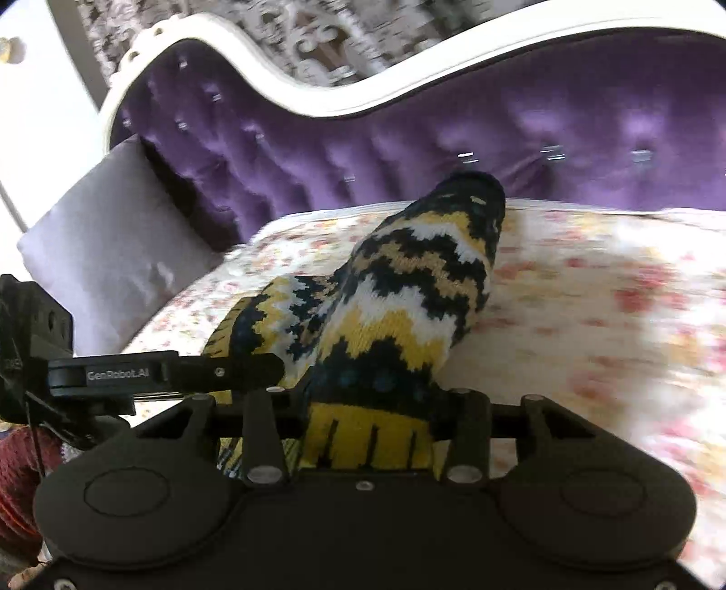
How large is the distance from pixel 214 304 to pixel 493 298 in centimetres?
36.5

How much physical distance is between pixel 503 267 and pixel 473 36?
9.45 inches

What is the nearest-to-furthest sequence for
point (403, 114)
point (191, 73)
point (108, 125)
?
point (403, 114) < point (191, 73) < point (108, 125)

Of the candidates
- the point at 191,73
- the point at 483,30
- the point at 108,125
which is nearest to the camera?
the point at 483,30

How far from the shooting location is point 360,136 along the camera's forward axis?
412mm

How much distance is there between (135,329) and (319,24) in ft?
1.924

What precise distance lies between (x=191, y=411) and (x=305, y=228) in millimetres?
431

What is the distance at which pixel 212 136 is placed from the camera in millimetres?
535

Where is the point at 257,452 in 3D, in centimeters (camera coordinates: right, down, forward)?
(-2.3, 3.2, 6.3)

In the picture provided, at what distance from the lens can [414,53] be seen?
323mm

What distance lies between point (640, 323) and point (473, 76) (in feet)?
0.879

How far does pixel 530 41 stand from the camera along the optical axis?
0.217 meters

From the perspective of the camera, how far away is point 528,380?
0.558 ft

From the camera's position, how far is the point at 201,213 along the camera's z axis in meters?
0.614

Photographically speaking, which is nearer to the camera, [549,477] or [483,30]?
[549,477]

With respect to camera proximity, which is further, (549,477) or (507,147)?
(507,147)

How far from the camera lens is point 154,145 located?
1.814 ft

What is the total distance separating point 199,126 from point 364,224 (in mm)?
409

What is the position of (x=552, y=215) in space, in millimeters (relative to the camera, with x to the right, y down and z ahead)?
(161, -73, 259)

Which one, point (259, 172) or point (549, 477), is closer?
point (549, 477)

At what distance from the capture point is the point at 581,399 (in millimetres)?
146

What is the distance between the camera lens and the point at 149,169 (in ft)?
1.738

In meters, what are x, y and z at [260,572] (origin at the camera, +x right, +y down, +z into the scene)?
(-0.015, 0.038, 0.034)
